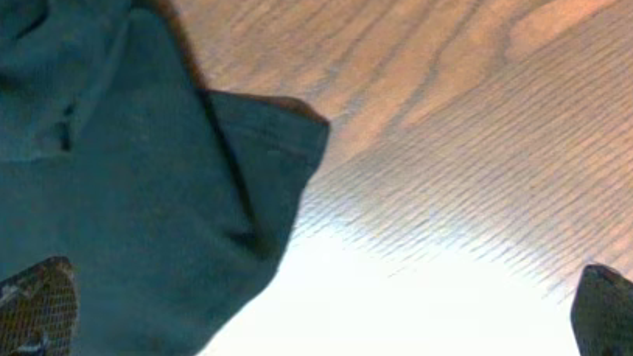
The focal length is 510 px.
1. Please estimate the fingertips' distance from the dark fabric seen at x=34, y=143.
Measured at the fingertips, my distance to the dark fabric seen at x=34, y=143 is 239 mm.
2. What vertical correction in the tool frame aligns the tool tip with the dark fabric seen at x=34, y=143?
The up/down offset of the dark fabric seen at x=34, y=143 from the tool axis, in the gripper's own frame, is 55 mm down.
